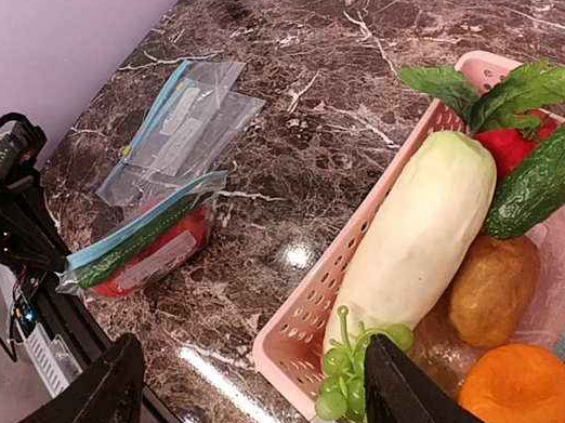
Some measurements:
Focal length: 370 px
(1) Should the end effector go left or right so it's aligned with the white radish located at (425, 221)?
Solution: Right
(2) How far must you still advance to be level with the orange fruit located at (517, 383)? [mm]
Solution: 22 millimeters
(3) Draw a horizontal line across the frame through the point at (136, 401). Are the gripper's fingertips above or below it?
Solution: Above
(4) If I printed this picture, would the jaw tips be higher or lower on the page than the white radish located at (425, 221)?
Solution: Lower
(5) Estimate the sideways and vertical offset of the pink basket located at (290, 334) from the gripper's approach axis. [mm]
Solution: 26 millimeters right and 125 millimeters down
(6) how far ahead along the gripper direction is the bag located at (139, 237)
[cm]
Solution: 19 centimeters
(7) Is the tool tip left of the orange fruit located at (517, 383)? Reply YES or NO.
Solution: YES
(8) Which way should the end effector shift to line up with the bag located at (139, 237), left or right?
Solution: Left
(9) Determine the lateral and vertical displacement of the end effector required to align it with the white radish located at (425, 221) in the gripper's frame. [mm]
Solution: 101 millimeters right and 28 millimeters down
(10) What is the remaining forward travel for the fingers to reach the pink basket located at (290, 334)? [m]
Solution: 0.11 meters
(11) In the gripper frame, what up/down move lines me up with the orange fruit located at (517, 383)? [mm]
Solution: 93 millimeters down
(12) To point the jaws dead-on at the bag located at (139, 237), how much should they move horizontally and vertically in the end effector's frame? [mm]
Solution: 99 millimeters left and 98 millimeters down
